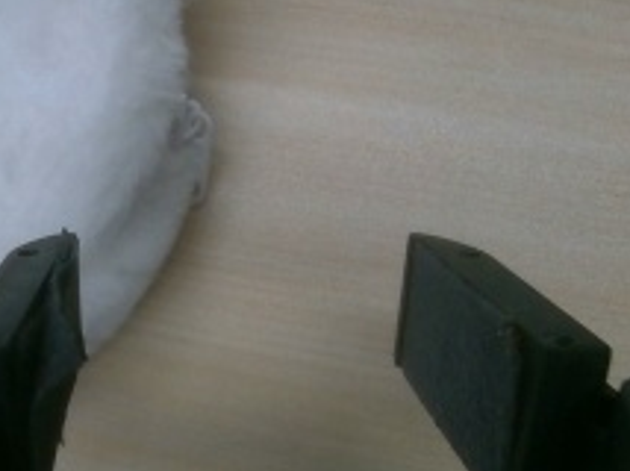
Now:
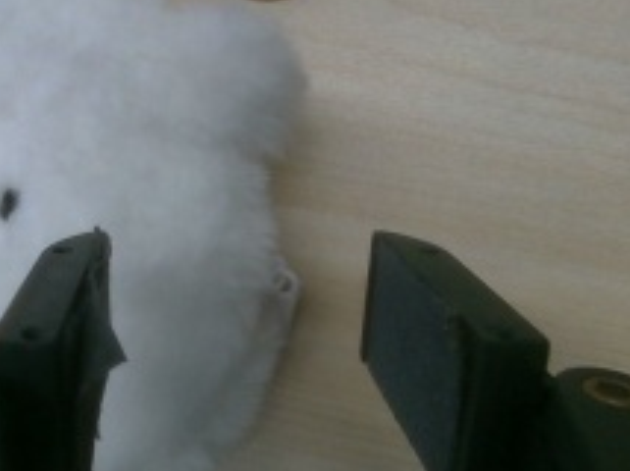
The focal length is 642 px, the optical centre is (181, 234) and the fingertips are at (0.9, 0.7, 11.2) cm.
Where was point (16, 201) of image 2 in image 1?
out of view
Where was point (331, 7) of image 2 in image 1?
out of view
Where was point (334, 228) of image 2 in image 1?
[249, 91]
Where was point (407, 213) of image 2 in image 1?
[317, 77]
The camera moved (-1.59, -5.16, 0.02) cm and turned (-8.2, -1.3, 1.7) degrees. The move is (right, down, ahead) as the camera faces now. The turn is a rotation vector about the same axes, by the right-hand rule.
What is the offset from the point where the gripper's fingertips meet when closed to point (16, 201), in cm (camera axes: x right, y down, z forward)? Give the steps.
Match in image 1: out of view, so can't triangulate
Estimated depth: about 14.8 cm
Right of the camera = (x - centre x) * depth / focal length = (16 - 181) * 14.8 / 642 = -3.8 cm
Down from the camera = (y - centre y) * depth / focal length = (201 - 234) * 14.8 / 642 = -0.8 cm
Offset = (right, down, depth) - fingertips = (-3.8, -0.8, 14.8) - (0.9, 0.7, 11.2) = (-4.7, -1.5, 3.6) cm
Between the fingers? no
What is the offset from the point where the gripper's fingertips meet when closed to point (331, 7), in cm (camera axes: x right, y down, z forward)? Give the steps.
Match in image 1: out of view, so can't triangulate
Estimated depth: about 14.0 cm
Right of the camera = (x - centre x) * depth / focal length = (331 - 181) * 14.0 / 642 = 3.3 cm
Down from the camera = (y - centre y) * depth / focal length = (7 - 234) * 14.0 / 642 = -5.0 cm
Offset = (right, down, depth) - fingertips = (3.3, -5.0, 14.0) - (0.9, 0.7, 11.2) = (2.4, -5.7, 2.8) cm
Between the fingers? no
